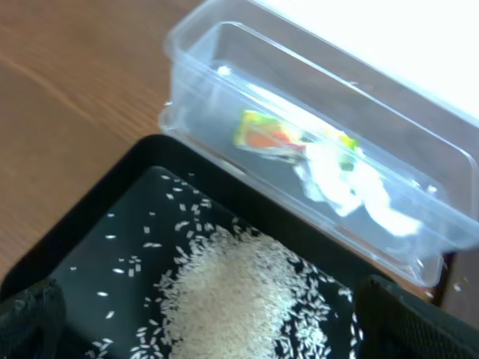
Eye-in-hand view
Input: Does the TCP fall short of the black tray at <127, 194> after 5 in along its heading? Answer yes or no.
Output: yes
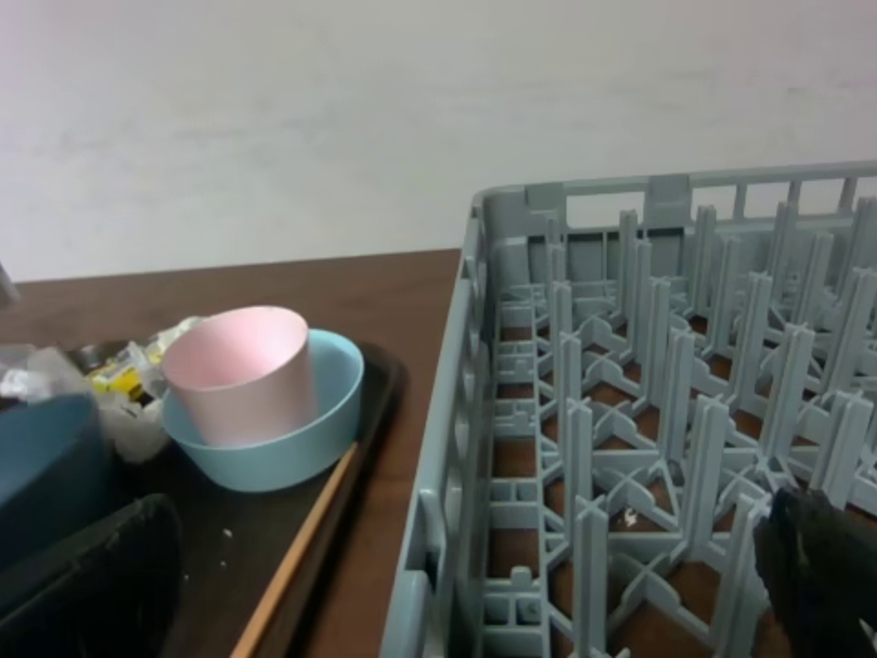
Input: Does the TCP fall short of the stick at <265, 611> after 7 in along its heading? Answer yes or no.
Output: no
